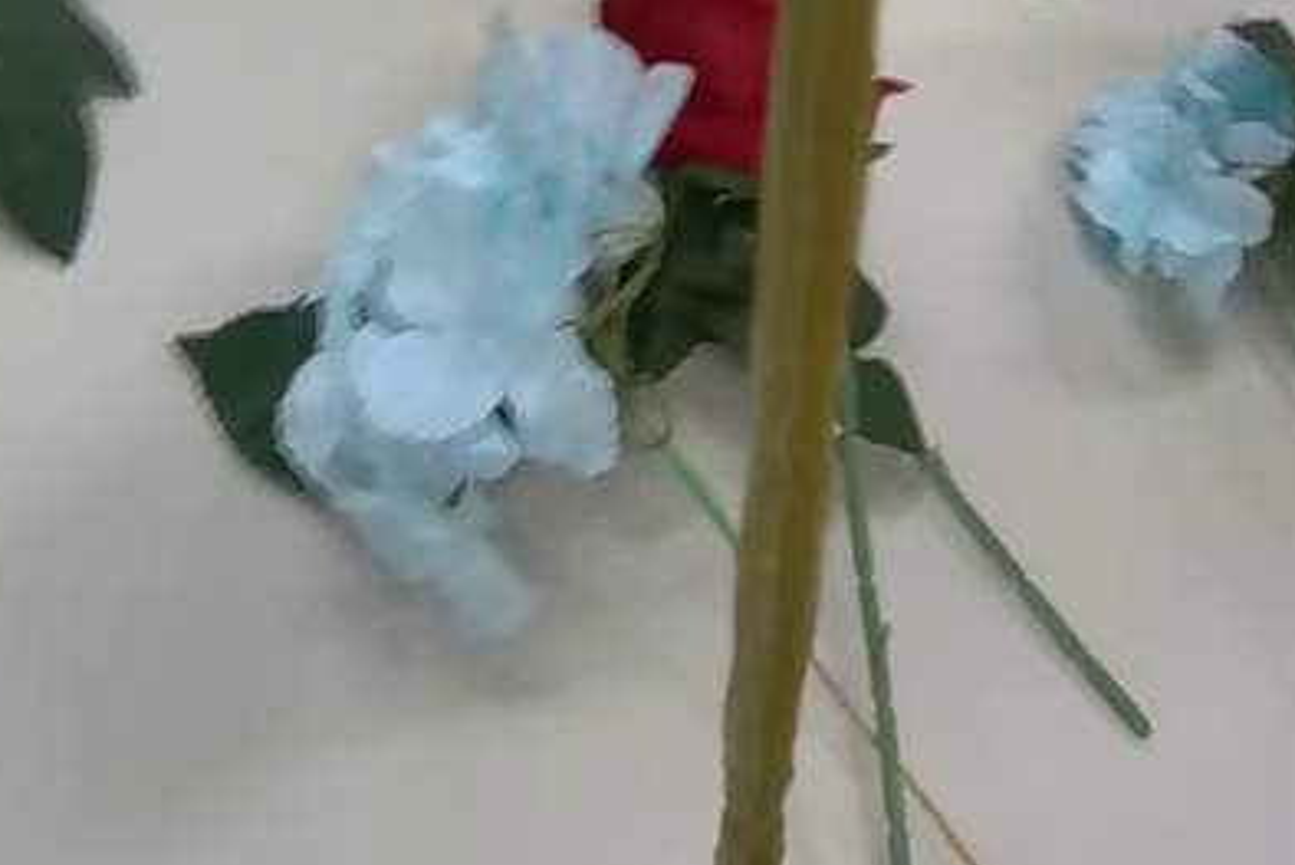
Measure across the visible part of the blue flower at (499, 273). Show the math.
Physical size ~ 15.1 cm
Endpoints: (401, 575), (579, 31)
Size in the image = sqrt((579 - 401)**2 + (575 - 31)**2) = 572 px
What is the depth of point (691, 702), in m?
0.365
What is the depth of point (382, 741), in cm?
32.4
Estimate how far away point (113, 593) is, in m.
0.315
